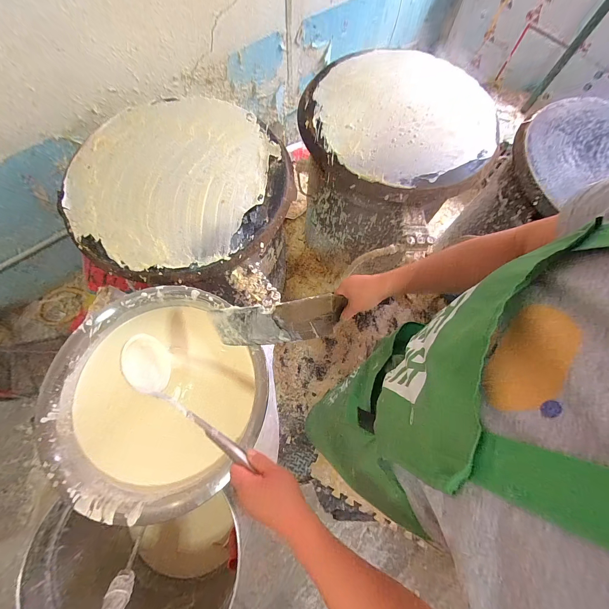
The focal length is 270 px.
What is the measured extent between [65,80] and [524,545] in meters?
1.36

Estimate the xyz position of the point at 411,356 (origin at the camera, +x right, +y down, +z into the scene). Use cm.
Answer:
(13.5, 6.6, 34.4)

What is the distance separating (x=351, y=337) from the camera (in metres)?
1.41

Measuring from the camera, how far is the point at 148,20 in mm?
845

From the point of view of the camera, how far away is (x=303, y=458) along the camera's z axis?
4.058 ft

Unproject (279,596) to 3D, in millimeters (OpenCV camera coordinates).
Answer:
(-97, 1150, 1077)

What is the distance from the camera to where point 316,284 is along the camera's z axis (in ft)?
4.72

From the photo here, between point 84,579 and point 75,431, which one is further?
point 84,579

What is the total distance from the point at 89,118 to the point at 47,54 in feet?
0.61

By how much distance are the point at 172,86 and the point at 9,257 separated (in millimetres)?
981

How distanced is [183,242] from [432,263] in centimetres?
58.9

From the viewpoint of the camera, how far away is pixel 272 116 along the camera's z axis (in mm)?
1402

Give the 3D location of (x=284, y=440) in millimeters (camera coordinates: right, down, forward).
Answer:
(-90, 626, 1261)

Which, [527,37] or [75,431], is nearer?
[75,431]

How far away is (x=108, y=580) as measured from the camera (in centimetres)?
82.3

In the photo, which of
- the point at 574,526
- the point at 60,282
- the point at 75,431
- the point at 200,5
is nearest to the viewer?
the point at 574,526

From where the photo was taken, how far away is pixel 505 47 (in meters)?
1.50

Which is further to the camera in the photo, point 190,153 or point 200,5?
point 200,5

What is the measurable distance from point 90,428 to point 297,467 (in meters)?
0.88

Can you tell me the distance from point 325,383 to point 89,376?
95.1 cm

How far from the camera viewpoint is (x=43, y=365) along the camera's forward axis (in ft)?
4.38

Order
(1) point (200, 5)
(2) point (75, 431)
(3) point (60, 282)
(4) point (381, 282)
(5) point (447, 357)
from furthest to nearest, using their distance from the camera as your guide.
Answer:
(3) point (60, 282) > (1) point (200, 5) > (2) point (75, 431) > (4) point (381, 282) > (5) point (447, 357)

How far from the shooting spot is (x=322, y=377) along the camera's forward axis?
4.426ft
